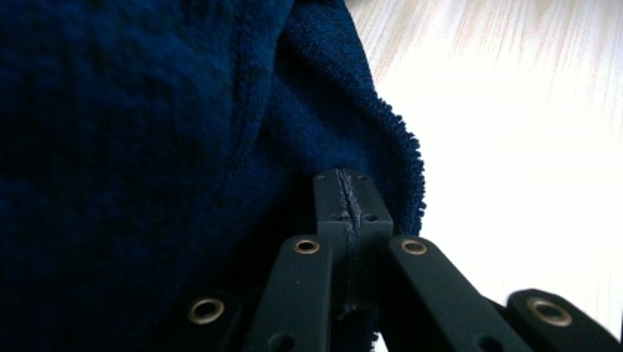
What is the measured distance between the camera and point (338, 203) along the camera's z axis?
0.255 ft

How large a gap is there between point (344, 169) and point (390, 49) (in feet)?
0.247

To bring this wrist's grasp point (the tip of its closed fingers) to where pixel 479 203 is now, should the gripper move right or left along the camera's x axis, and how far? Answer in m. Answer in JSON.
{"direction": "right", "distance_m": 0.059}

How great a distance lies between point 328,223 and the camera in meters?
0.070

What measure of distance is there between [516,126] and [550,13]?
0.075 metres

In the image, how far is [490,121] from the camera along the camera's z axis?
0.142 m

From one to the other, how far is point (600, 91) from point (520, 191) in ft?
0.261

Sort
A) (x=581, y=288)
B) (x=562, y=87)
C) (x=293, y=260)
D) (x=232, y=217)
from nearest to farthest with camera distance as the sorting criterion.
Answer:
(x=293, y=260)
(x=232, y=217)
(x=581, y=288)
(x=562, y=87)

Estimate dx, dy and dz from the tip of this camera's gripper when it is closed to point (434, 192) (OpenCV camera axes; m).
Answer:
(0.039, -0.001, 0.013)

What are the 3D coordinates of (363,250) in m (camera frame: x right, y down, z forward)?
(0.012, 0.017, 0.072)

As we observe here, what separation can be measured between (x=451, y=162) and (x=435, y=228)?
2.9 cm

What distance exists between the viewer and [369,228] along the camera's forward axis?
0.070 m

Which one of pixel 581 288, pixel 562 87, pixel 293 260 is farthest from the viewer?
pixel 562 87

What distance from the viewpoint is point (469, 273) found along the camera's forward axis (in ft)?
0.398

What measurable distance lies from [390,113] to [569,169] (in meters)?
0.105

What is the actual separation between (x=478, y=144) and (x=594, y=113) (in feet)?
0.237

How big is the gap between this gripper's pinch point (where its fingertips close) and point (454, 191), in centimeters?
5.1

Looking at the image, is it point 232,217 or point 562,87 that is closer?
point 232,217

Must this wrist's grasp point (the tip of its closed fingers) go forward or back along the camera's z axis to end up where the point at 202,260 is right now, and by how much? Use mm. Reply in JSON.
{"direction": "back", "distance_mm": 27}

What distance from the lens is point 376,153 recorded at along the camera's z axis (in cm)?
10.4

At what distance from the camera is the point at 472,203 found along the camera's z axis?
12.9cm

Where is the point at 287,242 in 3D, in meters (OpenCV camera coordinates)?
(-0.005, 0.014, 0.065)

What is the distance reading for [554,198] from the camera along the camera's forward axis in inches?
5.46

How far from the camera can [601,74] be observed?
0.164 m

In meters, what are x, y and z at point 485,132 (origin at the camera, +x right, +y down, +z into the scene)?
(0.077, -0.019, 0.140)

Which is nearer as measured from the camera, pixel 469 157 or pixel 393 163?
pixel 393 163

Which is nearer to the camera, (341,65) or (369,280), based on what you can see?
(369,280)
